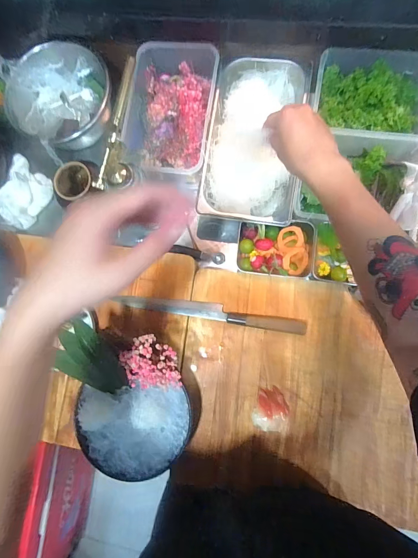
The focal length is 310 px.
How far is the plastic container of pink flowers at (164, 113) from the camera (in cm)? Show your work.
Edge pixels: (179, 42), (157, 180)
Physical size across the view ≈ 27.8 cm
Size in the image = √((179 - 157)² + (180 - 42)²) = 140 px
Distance = focal length · physical size / size in the image = 310 · 27.8 / 140 = 61.6 cm
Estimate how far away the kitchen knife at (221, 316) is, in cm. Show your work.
Edge pixels: (116, 297), (306, 328)
Physical size across the view ≈ 34.8 cm
Size in the image = √((306 - 116)² + (328 - 297)²) = 193 px
Distance = focal length · physical size / size in the image = 310 · 34.8 / 193 = 55.9 cm
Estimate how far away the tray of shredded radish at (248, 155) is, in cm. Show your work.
Edge pixels: (269, 58), (245, 219)
Physical size across the view ≈ 30.6 cm
Size in the image = √((269 - 245)² + (219 - 58)²) = 163 px
Distance = focal length · physical size / size in the image = 310 · 30.6 / 163 = 58.2 cm
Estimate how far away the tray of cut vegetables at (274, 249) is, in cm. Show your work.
Edge pixels: (237, 249), (312, 249)
Physical size across the view ≈ 13.9 cm
Size in the image = 312 - 237 = 75 px
Distance = focal length · physical size / size in the image = 310 · 13.9 / 75 = 57.5 cm
